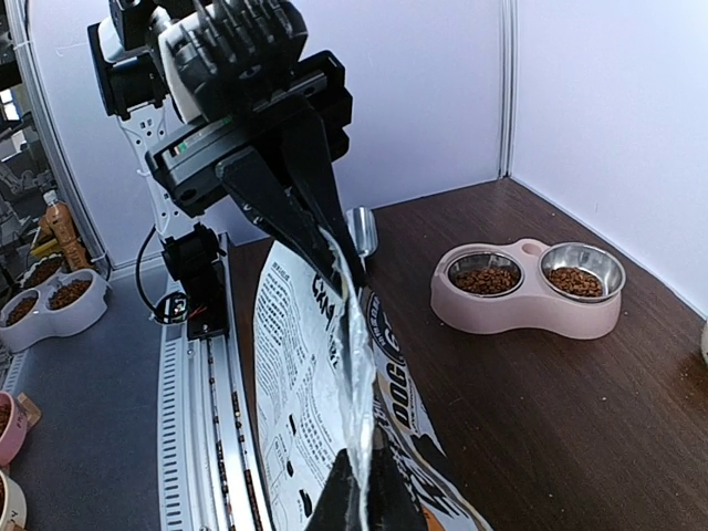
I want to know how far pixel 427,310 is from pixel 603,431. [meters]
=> 0.306 meters
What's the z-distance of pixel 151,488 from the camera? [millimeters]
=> 340 millimeters
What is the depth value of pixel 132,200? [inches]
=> 26.6 inches
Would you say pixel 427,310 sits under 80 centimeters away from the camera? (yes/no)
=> yes
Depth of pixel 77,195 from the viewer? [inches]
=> 24.3 inches
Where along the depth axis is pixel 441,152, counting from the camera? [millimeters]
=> 863 millimeters
